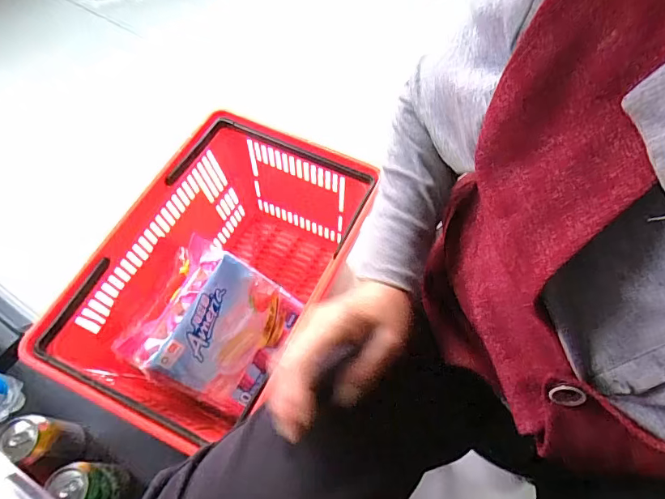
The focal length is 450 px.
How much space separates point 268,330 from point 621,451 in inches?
18.44

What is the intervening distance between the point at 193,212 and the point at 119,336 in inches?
9.07

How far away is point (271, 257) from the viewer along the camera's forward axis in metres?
0.913

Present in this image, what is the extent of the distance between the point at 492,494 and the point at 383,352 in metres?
0.527

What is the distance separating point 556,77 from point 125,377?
69.1cm

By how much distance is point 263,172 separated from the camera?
2.734 ft

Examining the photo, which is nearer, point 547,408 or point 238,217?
point 547,408

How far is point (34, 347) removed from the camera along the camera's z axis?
0.611 meters

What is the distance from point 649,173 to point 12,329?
0.917 meters

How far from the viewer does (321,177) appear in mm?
772

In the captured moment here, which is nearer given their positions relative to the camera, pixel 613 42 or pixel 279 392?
pixel 613 42

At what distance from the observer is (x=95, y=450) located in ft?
2.226

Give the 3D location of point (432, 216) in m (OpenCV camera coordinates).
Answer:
(0.097, -0.032, 0.433)

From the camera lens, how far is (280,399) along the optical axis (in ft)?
1.096

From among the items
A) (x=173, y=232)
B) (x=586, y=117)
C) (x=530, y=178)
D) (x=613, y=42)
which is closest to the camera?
(x=613, y=42)

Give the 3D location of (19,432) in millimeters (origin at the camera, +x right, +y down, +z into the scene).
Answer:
(-399, 235, 603)

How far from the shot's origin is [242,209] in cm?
90.9

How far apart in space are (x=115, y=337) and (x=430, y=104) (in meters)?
0.571

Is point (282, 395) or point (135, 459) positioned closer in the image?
point (282, 395)

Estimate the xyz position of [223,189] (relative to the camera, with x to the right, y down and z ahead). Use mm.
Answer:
(-196, -108, 831)

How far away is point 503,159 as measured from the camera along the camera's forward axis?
10.13 inches

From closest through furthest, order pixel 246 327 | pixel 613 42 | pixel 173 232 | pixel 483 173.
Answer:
pixel 613 42 → pixel 483 173 → pixel 246 327 → pixel 173 232

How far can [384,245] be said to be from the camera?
0.419 metres
